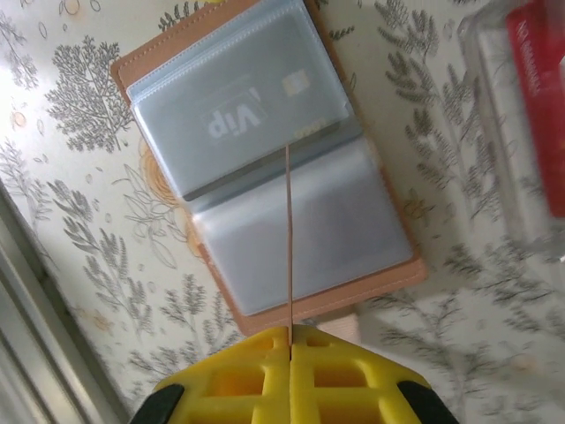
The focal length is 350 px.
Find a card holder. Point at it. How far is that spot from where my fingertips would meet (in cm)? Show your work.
Where the fingertips would meet: pixel (289, 343), depth ~ 9.3 cm
Card holder: pixel (240, 83), depth ~ 15.6 cm
Forward = object depth - fingertip depth = 15.6 - 9.3 = 6.3 cm
Right of the fingertips ~ -2.1 cm
Down from the fingertips ~ -9.4 cm
Total distance = sqrt(forward**2 + right**2 + down**2) = sqrt(6.3**2 + (-2.1)**2 + (-9.4)**2) = 11.5 cm
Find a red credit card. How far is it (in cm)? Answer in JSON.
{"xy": [538, 46], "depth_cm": 13.4}
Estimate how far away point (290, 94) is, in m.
0.15
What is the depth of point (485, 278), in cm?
16.6
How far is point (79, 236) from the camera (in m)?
0.21
